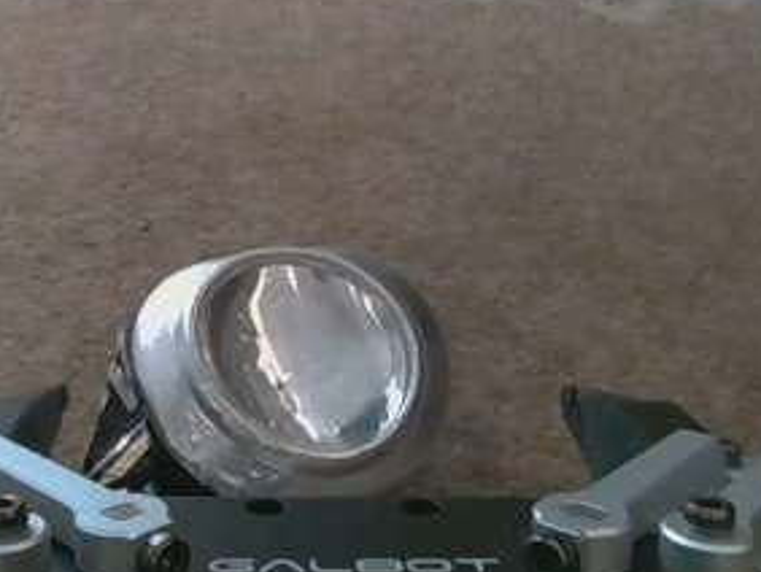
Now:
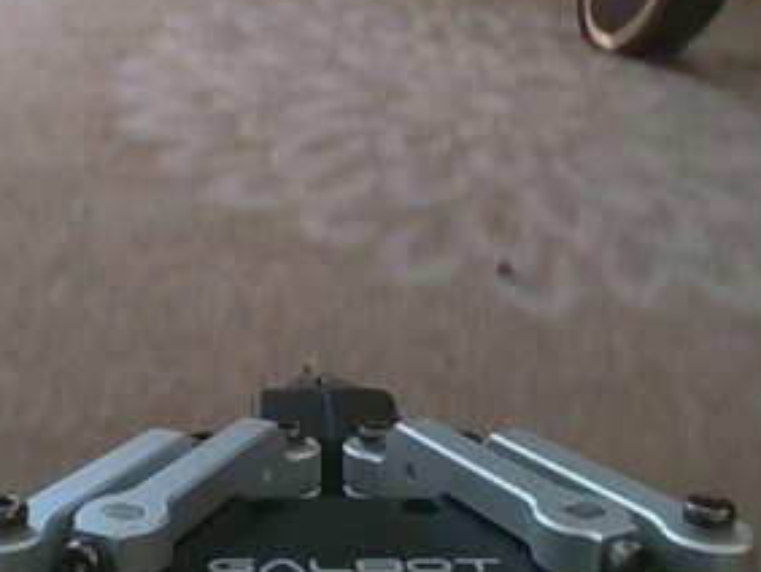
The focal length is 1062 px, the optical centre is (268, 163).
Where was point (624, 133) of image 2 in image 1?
out of view
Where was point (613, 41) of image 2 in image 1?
out of view
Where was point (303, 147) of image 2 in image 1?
out of view
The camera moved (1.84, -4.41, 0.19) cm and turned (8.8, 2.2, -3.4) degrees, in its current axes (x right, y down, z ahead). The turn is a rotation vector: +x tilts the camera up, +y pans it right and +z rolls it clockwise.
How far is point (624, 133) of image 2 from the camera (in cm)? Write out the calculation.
In image 1: out of view, so can't triangulate
Estimated depth ≈ 60.5 cm
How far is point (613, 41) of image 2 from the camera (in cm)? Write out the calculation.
In image 1: out of view, so can't triangulate
Estimated depth ≈ 73.0 cm
